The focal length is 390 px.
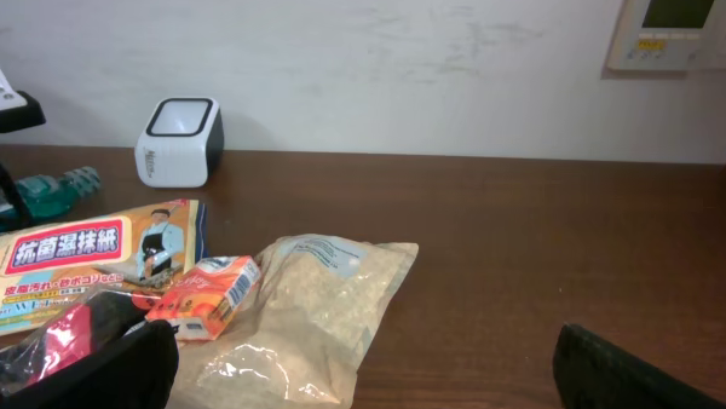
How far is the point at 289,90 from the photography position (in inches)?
23.01

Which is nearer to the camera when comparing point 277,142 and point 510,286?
point 510,286

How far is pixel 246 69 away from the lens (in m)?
0.570

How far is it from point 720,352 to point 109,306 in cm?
46.8

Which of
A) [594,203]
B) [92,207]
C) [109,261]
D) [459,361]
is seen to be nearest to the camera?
[459,361]

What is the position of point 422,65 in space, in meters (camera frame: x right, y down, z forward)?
(0.086, -0.199, 0.560)

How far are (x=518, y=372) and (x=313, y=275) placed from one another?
0.170 metres

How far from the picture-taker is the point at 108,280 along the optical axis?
12.68 inches

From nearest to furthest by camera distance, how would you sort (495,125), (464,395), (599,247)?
(464,395) → (599,247) → (495,125)

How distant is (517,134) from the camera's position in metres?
0.609

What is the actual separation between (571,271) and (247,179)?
0.409m

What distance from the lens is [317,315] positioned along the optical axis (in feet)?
1.001

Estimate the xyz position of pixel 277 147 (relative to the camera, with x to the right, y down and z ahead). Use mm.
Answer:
(-137, -93, 632)

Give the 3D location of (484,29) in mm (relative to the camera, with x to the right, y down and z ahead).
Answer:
(167, -240, 532)

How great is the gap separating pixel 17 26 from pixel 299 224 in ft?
1.669

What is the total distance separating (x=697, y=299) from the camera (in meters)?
0.353

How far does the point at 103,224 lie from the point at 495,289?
1.190 feet

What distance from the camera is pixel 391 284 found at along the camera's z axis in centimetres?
33.3

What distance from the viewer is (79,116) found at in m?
0.615

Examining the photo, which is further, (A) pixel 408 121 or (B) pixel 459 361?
(A) pixel 408 121

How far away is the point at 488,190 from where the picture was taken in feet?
1.730

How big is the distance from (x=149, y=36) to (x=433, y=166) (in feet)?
1.472

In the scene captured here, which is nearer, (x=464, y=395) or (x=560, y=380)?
(x=560, y=380)
